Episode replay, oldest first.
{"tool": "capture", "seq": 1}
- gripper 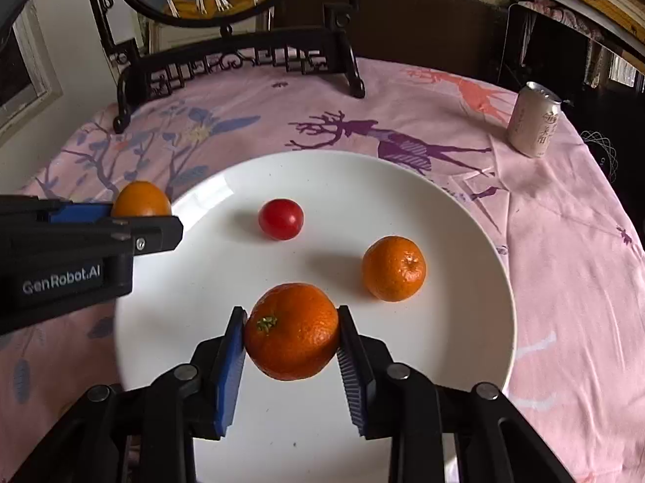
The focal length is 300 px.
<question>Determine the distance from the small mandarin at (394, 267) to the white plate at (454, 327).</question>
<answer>6.1 centimetres.</answer>
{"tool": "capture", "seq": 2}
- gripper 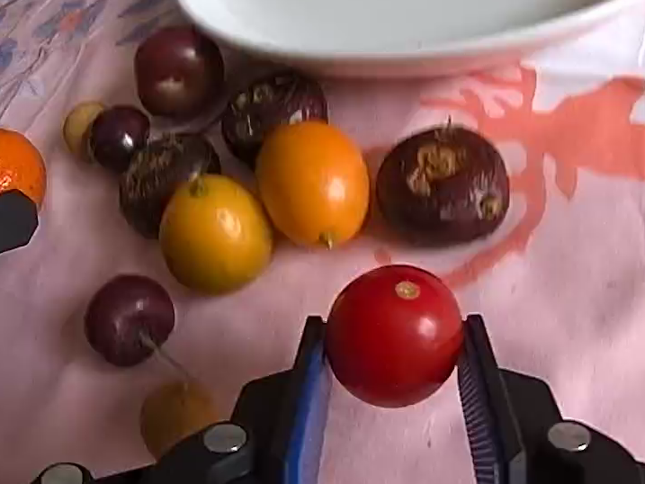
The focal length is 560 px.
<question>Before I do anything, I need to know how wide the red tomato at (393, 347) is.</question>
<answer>2.9 centimetres.</answer>
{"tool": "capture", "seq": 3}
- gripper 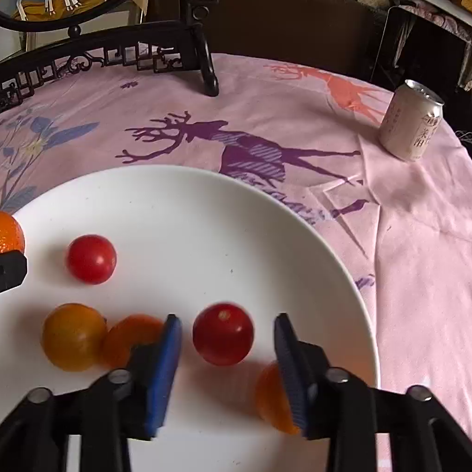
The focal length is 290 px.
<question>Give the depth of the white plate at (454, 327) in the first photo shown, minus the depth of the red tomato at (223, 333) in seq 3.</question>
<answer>4.9 centimetres.</answer>
